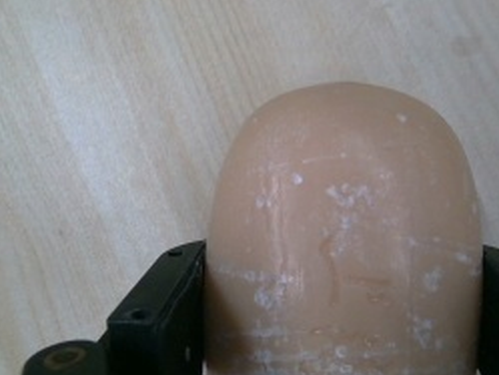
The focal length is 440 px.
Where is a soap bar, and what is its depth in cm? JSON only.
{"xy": [343, 287], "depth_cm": 6.8}
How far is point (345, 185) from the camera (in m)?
0.068
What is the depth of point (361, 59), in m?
0.115
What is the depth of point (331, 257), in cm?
6.8
